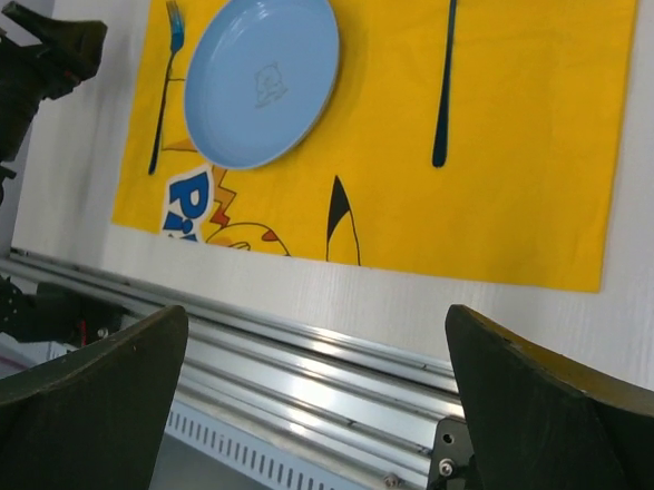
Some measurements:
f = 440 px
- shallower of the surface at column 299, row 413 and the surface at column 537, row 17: surface at column 537, row 17
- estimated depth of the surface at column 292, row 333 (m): 0.41
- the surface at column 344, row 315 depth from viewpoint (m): 0.39
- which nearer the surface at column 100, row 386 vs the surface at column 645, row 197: surface at column 100, row 386
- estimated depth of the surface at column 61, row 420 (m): 0.08
